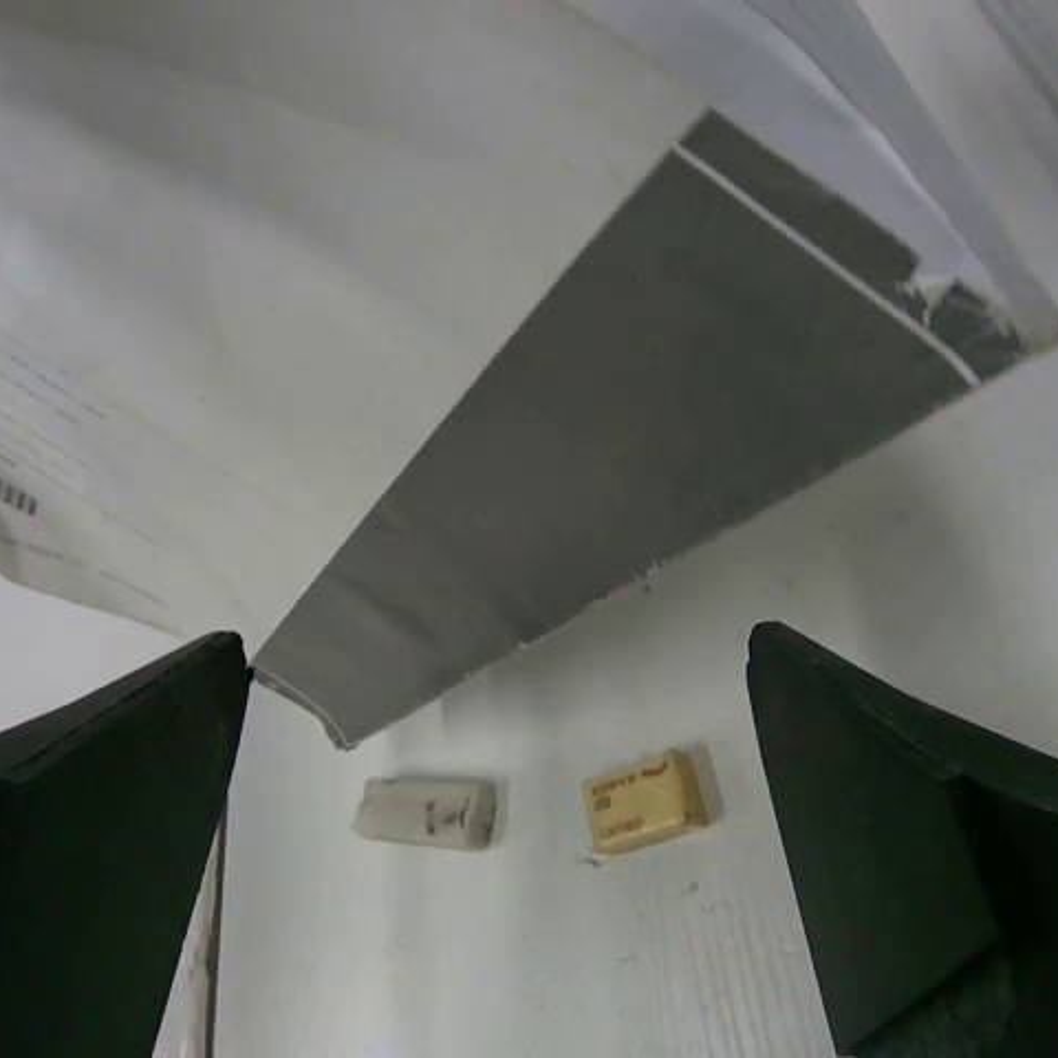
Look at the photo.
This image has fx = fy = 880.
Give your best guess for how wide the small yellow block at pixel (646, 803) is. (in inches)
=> 0.9 in
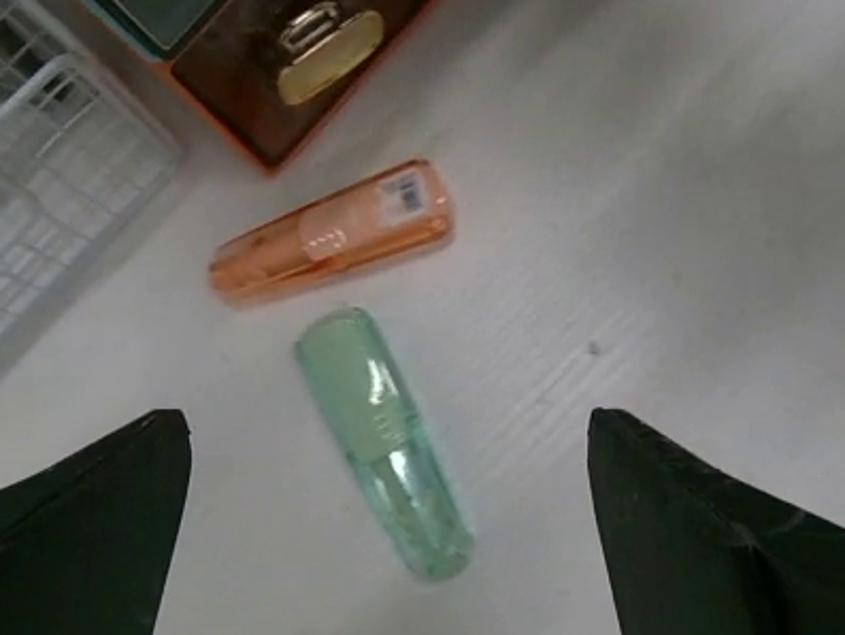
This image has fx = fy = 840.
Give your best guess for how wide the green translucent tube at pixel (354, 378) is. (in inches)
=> 1.0 in
